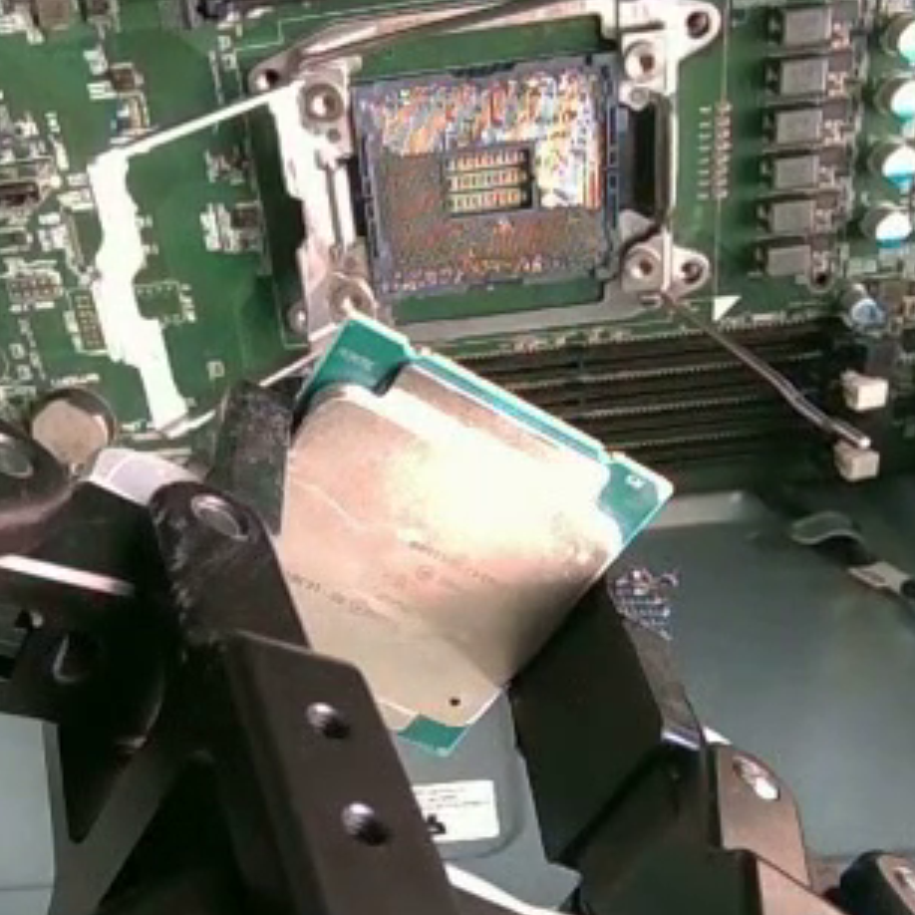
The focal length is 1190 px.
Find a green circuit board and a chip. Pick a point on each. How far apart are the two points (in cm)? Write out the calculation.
Green circuit board: pixel (46, 25), depth ≈ 25.8 cm
Chip: pixel (485, 171), depth ≈ 27.2 cm
Difference across the image ≈ 10.2 cm
Depth difference = 27.2 - 25.8 = 1.4 cm
Straight-line distance = √(difference across the image² + depth difference²) = √(10.2² + 1.4²) = 10.3 cm
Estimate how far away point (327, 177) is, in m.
0.270
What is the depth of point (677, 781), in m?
0.121
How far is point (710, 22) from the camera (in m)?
0.254
